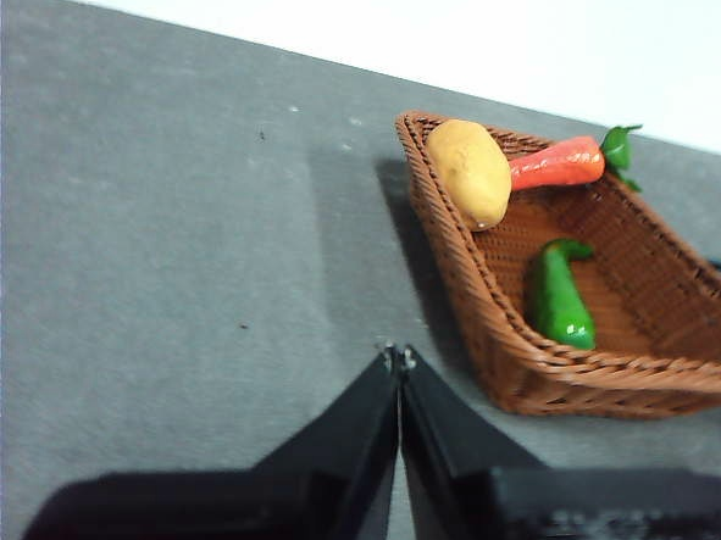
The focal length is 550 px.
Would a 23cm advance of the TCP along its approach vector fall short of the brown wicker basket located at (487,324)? No
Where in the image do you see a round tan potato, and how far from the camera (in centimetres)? (470,172), 38.7cm
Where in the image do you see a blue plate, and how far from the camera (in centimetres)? Not in the image
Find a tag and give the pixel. No tag in view
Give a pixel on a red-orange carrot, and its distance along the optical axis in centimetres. (558,165), 45.5cm
